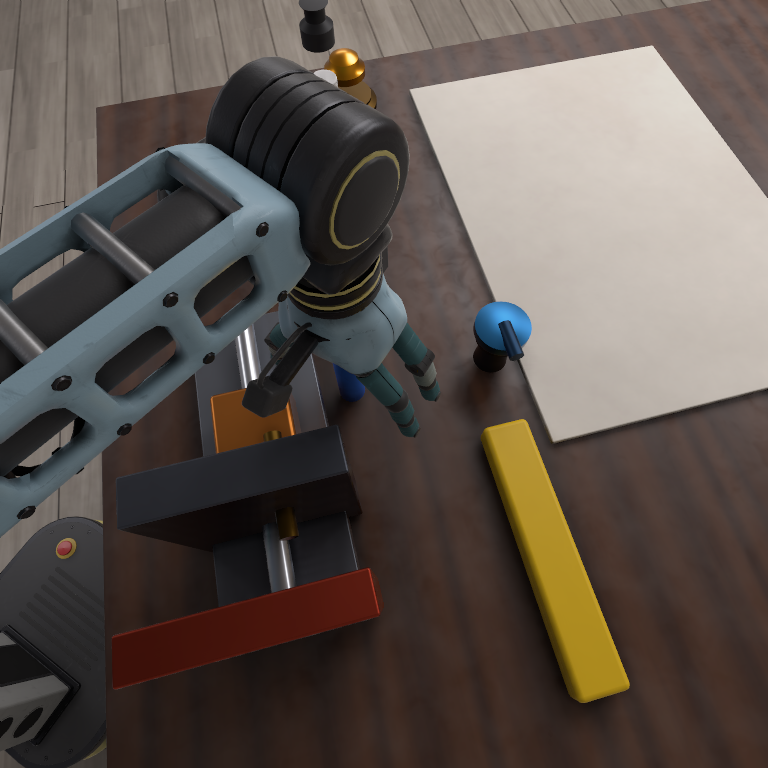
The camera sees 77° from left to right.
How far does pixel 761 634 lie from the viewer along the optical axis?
461 mm

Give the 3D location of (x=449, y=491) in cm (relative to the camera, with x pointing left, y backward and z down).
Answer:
(-7.0, -51.9, 11.6)

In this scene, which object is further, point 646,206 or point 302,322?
point 646,206

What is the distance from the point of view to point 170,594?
0.482 m

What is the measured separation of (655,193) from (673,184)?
0.109 ft

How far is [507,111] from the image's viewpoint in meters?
0.743

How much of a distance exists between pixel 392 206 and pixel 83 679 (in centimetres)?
127.5

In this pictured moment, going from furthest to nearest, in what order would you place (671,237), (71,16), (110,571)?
(71,16), (671,237), (110,571)

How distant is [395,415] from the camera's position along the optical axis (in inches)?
14.38

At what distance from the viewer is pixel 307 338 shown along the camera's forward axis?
30.0 cm

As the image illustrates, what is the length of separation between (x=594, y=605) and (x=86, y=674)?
1121 mm

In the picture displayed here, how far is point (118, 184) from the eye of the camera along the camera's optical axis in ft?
0.575

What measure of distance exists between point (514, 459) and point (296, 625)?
29.1 cm

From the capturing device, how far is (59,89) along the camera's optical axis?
7.178ft

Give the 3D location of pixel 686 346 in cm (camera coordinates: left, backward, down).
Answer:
(-36.1, -57.7, -4.5)

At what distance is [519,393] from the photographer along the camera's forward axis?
56.4cm

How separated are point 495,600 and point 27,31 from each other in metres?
3.279

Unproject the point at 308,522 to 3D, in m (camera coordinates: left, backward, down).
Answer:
(0.073, -0.464, 0.133)

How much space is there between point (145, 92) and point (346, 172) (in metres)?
2.568

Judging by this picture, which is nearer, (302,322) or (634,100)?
(302,322)

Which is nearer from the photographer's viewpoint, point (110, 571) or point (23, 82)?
point (110, 571)

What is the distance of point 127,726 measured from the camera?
438mm

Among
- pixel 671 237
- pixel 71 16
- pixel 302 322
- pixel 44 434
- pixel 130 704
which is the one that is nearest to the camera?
pixel 44 434
